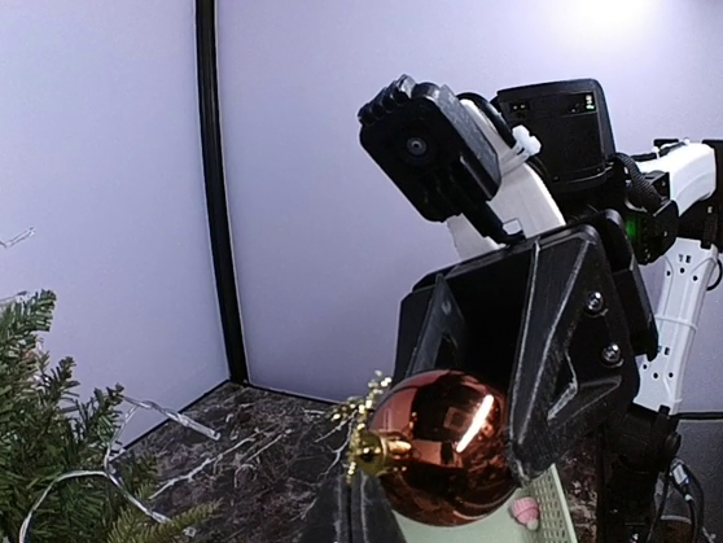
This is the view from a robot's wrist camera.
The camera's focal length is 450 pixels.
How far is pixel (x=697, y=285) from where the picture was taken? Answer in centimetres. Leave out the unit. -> 39
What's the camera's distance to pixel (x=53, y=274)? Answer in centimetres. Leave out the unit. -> 55
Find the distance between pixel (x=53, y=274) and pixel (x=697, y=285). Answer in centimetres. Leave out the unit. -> 84
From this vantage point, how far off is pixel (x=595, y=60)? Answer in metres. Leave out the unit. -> 0.55
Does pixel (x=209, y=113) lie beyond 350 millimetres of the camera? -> Yes.
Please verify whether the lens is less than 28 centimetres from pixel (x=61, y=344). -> No.
